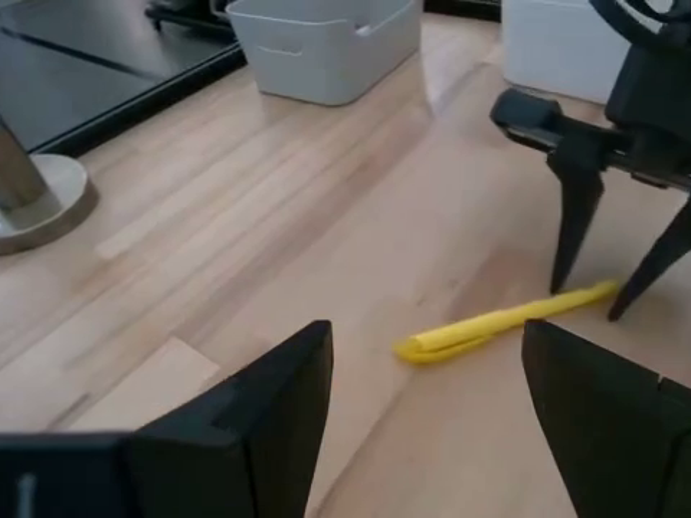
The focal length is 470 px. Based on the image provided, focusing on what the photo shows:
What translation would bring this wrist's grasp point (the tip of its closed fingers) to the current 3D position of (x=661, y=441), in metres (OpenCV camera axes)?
(0.021, 0.004, -0.051)

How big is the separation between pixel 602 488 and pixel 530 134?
22.9cm

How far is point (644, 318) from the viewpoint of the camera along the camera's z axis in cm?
24.6

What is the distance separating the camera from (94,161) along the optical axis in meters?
0.453

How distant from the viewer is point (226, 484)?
0.055m

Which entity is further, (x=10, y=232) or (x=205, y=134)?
(x=205, y=134)

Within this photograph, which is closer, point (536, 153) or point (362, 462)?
point (362, 462)

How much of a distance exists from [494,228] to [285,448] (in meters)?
0.272

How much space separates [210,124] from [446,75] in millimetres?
249

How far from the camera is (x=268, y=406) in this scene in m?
0.068

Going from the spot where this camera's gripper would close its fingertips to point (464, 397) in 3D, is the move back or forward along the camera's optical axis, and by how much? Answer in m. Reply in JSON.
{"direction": "forward", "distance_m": 0.122}

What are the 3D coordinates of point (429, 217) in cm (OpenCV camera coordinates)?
(6.1, -3.0, 33.3)

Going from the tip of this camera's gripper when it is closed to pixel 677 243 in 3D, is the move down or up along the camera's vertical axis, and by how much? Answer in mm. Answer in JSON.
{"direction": "up", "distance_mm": 28}

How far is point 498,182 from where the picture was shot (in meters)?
0.351

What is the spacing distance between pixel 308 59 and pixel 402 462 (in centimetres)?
36.8

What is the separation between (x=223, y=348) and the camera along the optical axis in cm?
27.4

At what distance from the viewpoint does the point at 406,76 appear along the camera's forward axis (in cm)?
49.9

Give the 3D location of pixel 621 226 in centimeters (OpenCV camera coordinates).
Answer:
(18.8, -2.2, 30.0)

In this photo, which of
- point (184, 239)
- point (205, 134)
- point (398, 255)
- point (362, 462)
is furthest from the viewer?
point (205, 134)

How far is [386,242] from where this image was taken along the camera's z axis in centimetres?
32.0

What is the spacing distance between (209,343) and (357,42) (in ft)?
1.012

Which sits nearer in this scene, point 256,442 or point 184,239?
point 256,442

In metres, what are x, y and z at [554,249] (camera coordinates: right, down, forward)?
(0.137, -0.006, 0.294)

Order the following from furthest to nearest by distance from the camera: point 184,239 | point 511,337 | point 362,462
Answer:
point 184,239 → point 511,337 → point 362,462

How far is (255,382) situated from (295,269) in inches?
9.38

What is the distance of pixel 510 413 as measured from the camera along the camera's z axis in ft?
0.724

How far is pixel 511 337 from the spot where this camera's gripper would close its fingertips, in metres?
0.161
